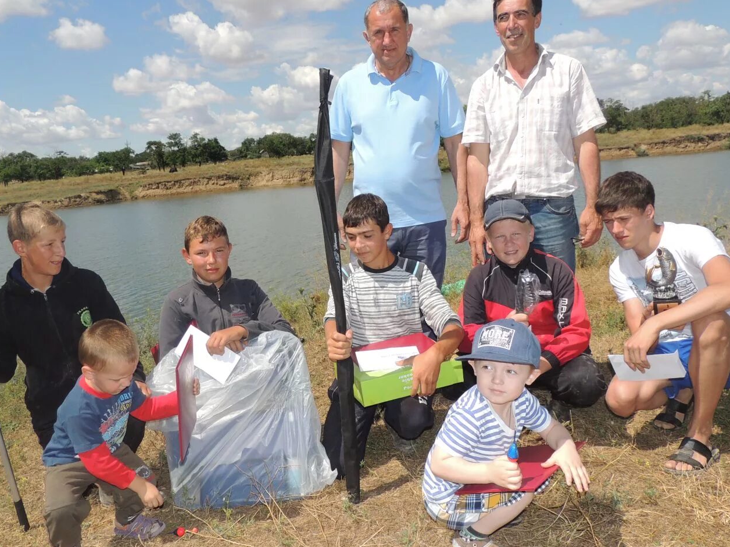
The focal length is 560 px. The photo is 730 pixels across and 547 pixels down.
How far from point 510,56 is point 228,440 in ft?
9.42

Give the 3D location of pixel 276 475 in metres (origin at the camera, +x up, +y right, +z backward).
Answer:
(-1.05, -0.46, -2.88)

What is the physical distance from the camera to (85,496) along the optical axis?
3.28 metres

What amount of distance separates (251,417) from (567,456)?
60.3 inches

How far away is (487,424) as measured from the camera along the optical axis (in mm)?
2195

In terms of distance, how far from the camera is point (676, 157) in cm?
3391

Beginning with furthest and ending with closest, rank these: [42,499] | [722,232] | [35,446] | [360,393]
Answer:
[722,232]
[35,446]
[42,499]
[360,393]

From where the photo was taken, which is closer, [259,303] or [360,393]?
[360,393]

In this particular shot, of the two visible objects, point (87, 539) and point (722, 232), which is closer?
point (87, 539)

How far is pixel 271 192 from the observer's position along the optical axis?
124 feet

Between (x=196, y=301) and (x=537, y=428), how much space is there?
202cm

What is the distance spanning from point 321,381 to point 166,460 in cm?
140

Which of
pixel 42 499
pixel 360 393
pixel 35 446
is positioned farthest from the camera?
pixel 35 446

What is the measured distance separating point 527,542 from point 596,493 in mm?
480

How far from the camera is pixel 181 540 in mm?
2662

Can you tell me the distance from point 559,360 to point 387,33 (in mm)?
2225

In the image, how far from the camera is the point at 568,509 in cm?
264

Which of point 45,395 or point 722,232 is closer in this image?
point 45,395

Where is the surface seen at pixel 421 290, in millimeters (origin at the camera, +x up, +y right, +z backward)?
(-97, 316, -3200)

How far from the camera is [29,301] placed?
3131mm

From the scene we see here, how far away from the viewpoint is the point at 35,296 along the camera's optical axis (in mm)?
3142

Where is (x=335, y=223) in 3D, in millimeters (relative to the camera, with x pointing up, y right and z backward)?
(228, -137, -2578)

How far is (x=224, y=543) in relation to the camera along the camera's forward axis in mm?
2582
